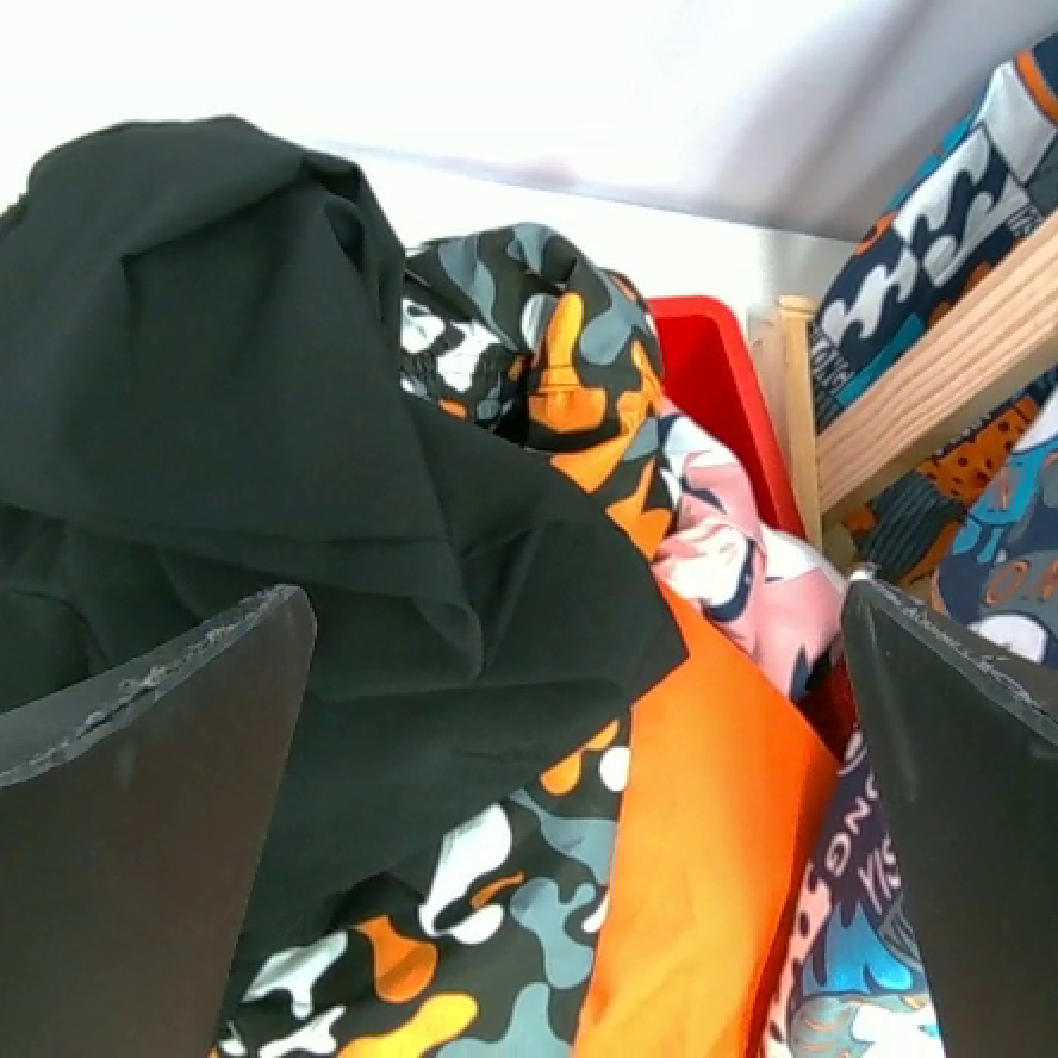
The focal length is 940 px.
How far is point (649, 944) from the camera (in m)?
0.355
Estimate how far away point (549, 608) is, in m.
0.300
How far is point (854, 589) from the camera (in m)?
0.146
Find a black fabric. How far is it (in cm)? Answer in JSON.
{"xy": [177, 415], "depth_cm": 25.6}
